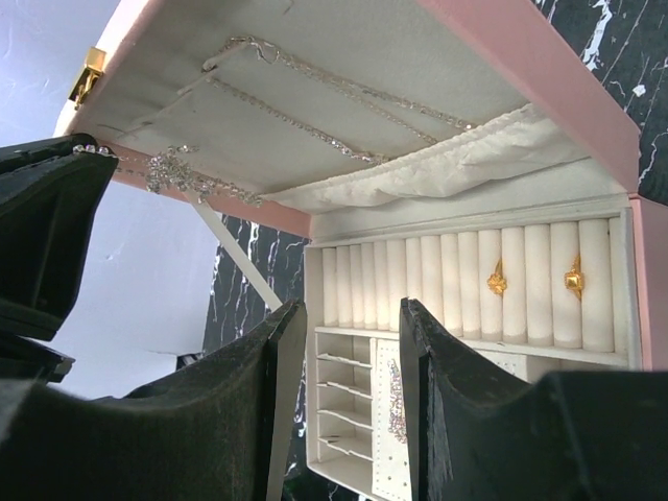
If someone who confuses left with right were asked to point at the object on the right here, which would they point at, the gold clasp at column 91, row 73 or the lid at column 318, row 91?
the gold clasp
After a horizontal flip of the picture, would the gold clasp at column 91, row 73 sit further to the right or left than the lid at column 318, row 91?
right
